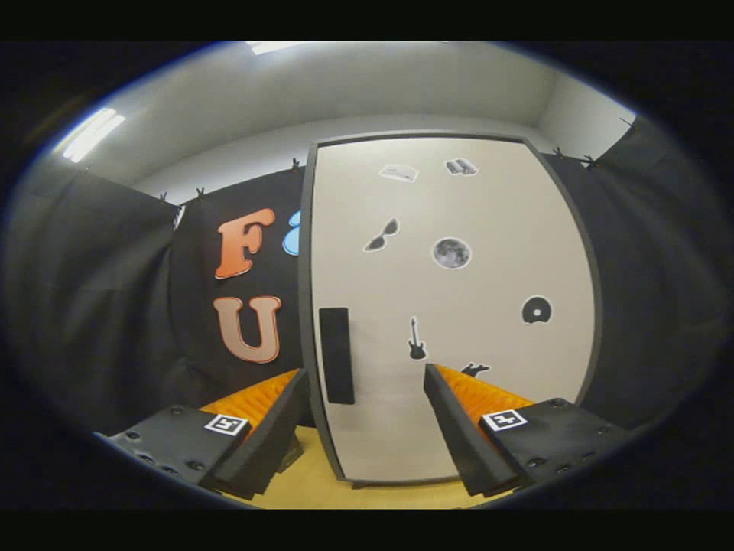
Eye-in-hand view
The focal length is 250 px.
Seen from the camera, of the spot at pixel [556, 255] and the spot at pixel [199, 255] the further one is the spot at pixel [199, 255].
The spot at pixel [164, 268] sits 0.90m from the camera.
Between the spot at pixel [534, 335] and the spot at pixel [332, 194], the lens is nearest to the spot at pixel [534, 335].
The spot at pixel [427, 181] has a depth from the camera of 0.33m.
